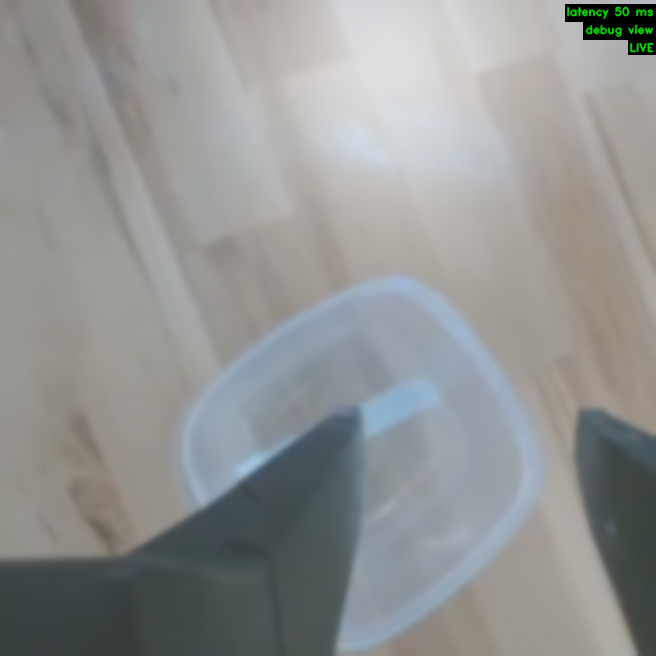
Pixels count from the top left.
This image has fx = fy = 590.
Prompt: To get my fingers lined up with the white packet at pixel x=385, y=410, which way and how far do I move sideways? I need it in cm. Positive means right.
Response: -2.3

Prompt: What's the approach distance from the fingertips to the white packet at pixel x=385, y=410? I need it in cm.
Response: 9.4

